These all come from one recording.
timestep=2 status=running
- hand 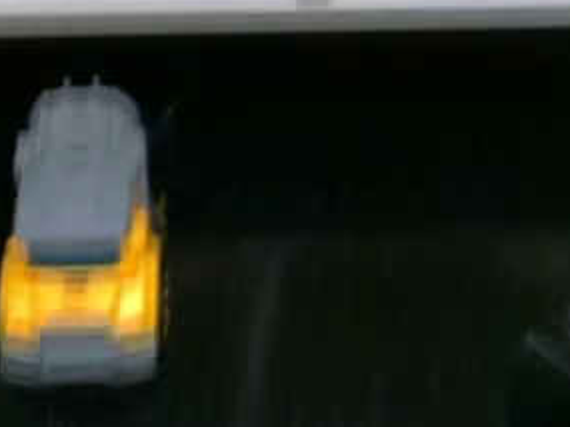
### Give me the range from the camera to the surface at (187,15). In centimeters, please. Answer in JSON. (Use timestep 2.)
{"result_cm": 28.3}

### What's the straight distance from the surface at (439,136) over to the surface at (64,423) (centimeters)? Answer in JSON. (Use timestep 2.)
{"result_cm": 25.0}

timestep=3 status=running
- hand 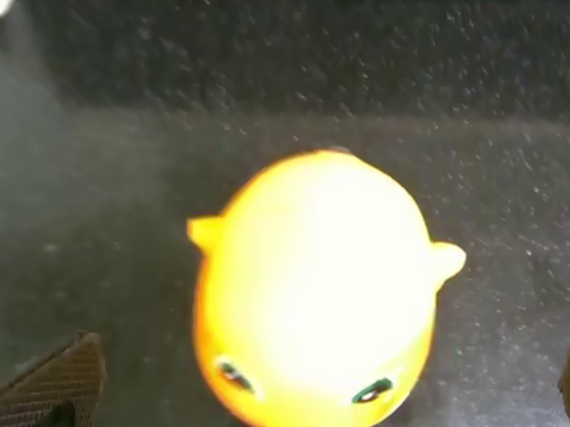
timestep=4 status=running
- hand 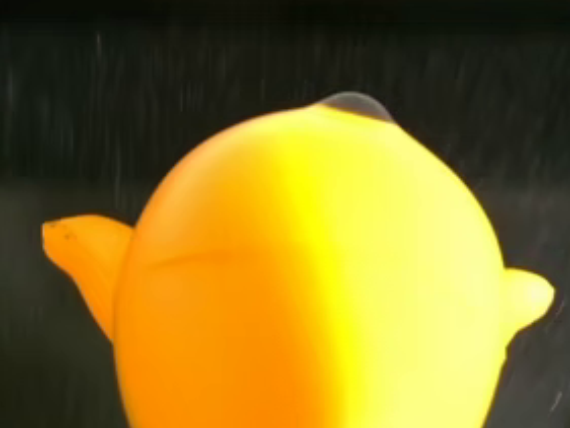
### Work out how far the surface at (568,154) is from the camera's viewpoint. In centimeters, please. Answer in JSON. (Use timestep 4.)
{"result_cm": 27.2}

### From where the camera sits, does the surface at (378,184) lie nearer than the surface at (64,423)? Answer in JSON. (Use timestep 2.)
{"result": false}

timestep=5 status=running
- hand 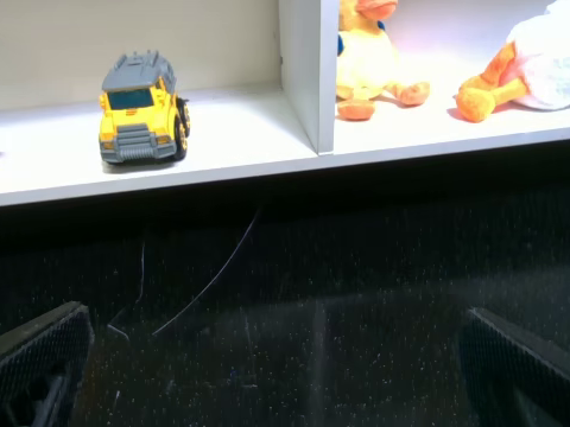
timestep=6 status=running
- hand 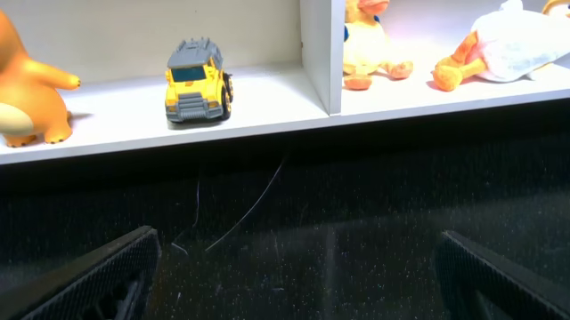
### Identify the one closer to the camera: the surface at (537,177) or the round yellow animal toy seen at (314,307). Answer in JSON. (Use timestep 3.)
{"result": "round yellow animal toy seen at (314,307)"}

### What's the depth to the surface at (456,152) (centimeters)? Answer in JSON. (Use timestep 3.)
{"result_cm": 25.7}

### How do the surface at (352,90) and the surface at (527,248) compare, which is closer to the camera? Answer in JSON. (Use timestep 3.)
{"result": "surface at (527,248)"}

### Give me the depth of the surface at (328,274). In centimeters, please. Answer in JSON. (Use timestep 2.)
{"result_cm": 29.8}

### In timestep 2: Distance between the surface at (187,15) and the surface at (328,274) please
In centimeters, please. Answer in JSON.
{"result_cm": 13.2}

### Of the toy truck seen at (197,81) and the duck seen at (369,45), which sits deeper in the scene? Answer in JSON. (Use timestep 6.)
{"result": "duck"}

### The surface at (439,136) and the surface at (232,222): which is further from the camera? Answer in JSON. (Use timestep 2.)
{"result": "surface at (439,136)"}

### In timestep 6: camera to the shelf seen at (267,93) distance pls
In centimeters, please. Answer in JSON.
{"result_cm": 36.2}

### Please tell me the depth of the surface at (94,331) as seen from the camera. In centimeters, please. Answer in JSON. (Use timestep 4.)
{"result_cm": 23.8}

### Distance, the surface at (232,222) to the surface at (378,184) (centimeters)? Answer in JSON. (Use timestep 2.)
{"result_cm": 8.1}

